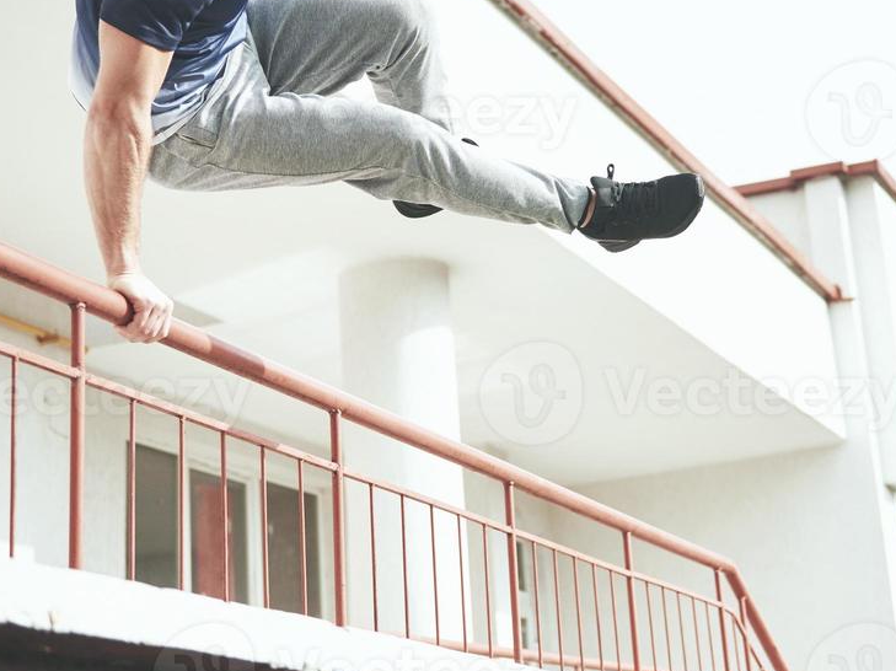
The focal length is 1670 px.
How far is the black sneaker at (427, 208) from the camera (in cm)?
427.0
